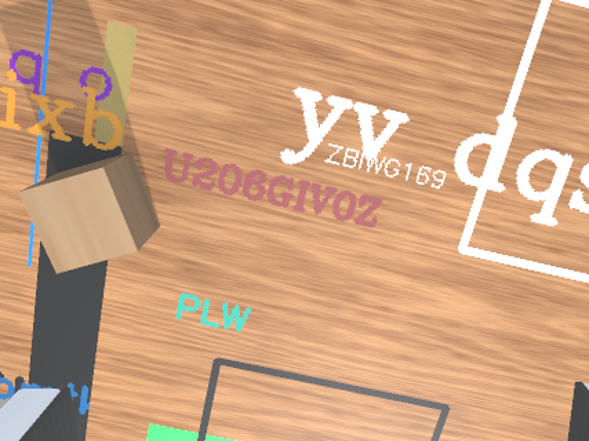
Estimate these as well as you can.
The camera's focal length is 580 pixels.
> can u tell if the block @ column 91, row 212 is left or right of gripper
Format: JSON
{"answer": "left"}
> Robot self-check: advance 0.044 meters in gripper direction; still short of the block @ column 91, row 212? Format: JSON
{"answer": true}
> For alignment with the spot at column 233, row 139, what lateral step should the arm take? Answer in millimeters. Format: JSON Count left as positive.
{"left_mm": 31}
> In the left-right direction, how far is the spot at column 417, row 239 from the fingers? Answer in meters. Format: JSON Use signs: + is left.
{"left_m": -0.04}
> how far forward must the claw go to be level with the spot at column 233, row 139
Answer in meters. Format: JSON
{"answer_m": 0.12}
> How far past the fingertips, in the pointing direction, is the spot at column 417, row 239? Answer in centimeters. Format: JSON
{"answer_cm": 12}
